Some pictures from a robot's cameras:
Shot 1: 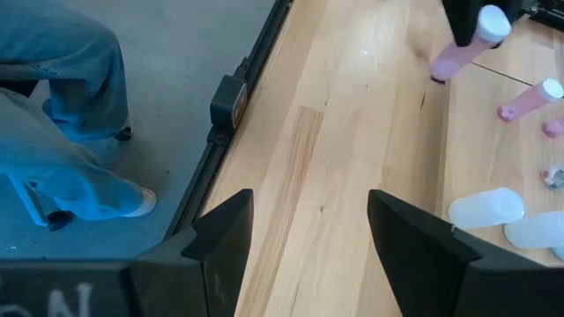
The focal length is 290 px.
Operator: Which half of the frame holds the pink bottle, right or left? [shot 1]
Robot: right
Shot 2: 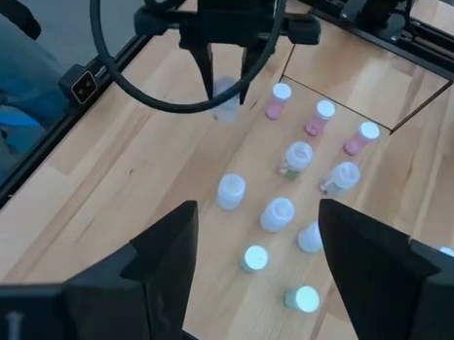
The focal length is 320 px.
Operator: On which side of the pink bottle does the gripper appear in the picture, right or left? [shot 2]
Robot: left
